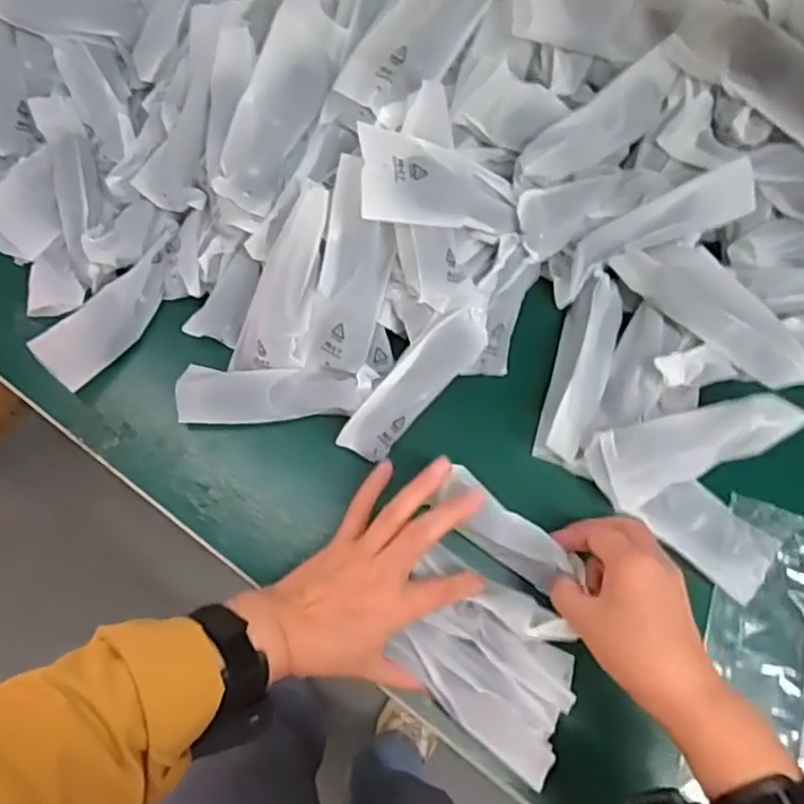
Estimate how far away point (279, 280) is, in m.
0.47
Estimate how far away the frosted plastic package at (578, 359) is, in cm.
50.3
